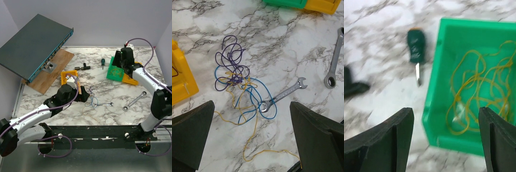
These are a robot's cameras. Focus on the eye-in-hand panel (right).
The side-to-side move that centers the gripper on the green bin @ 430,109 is 0.022 m to the left.
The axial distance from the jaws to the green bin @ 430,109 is 0.050 m.
